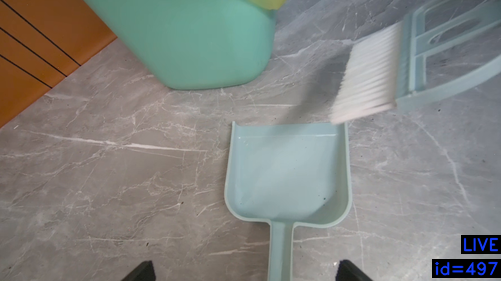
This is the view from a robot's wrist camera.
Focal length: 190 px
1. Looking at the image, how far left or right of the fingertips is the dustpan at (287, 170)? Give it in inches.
Right by 1.9 inches.
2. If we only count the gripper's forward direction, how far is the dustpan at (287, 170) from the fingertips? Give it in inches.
About 5.0 inches.
